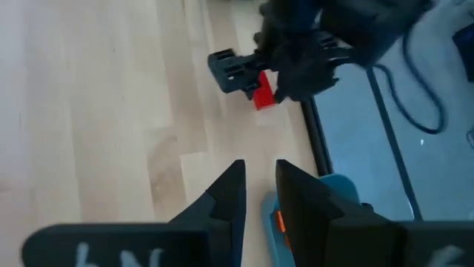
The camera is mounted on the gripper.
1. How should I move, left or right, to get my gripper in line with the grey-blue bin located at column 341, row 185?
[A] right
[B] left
[A]
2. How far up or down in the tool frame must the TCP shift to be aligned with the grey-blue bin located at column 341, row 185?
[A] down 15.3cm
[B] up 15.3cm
[A]
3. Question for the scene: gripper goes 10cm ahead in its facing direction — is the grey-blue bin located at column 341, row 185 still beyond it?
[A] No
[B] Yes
[B]
